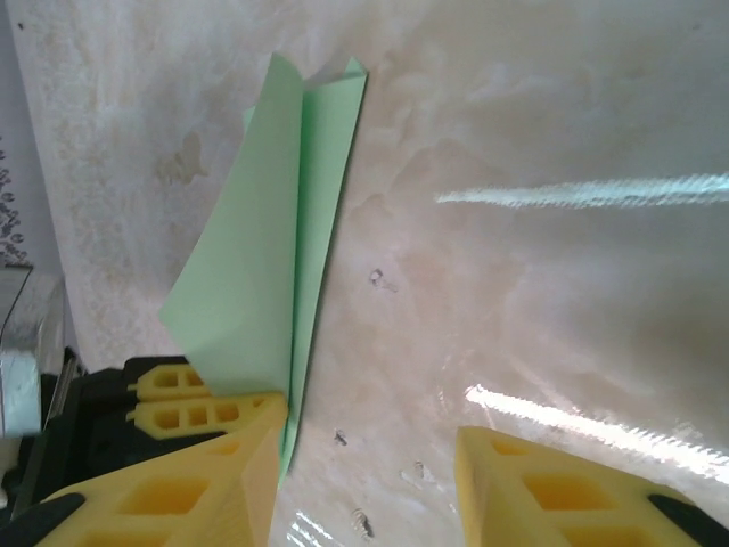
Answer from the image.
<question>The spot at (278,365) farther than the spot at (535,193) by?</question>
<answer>8.2 centimetres</answer>
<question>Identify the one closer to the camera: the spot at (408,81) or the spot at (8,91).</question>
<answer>the spot at (408,81)</answer>
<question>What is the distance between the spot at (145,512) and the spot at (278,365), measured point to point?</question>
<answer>12.7 centimetres</answer>
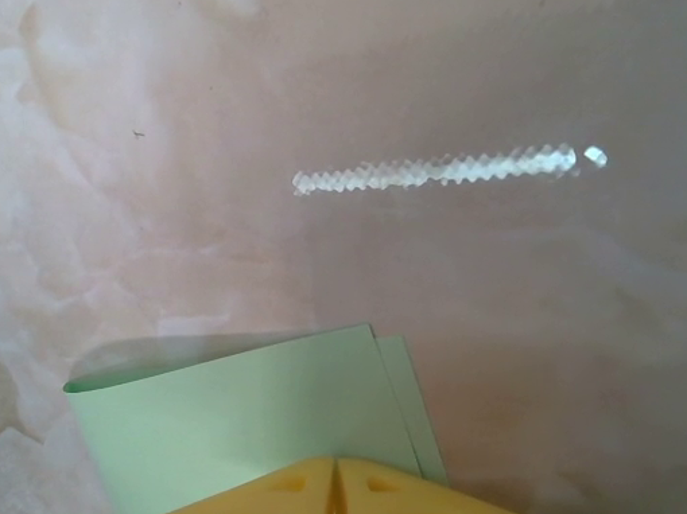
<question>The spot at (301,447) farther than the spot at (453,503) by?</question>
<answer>2.3 centimetres</answer>
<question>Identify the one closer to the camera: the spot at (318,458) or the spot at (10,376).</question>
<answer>the spot at (318,458)</answer>
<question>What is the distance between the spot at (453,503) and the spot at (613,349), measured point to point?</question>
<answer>2.9 centimetres</answer>
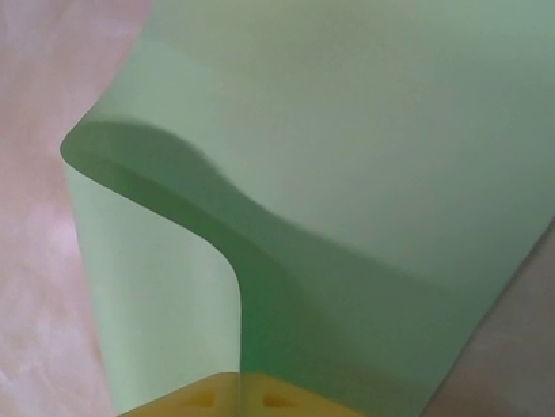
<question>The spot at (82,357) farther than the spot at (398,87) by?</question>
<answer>3.4 centimetres</answer>
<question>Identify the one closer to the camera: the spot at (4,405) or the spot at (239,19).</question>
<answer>the spot at (239,19)</answer>
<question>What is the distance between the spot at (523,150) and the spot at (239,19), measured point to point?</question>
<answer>6.1 centimetres</answer>
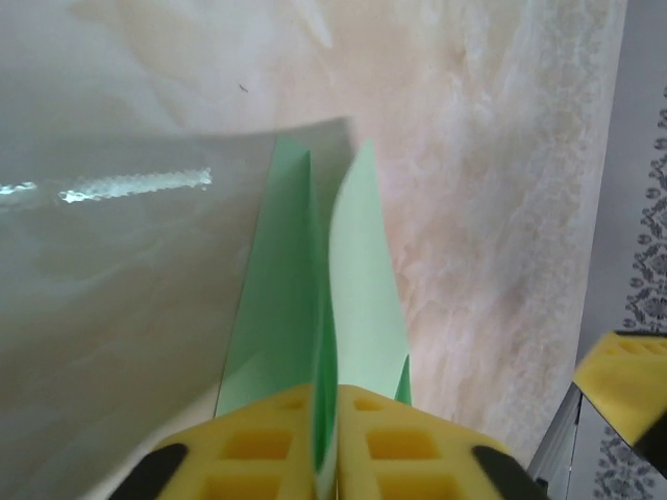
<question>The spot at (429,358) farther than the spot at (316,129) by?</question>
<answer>7.8 centimetres</answer>
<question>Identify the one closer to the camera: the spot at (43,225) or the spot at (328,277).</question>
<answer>the spot at (43,225)</answer>
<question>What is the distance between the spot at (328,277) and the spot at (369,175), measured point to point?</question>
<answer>3.6 centimetres</answer>
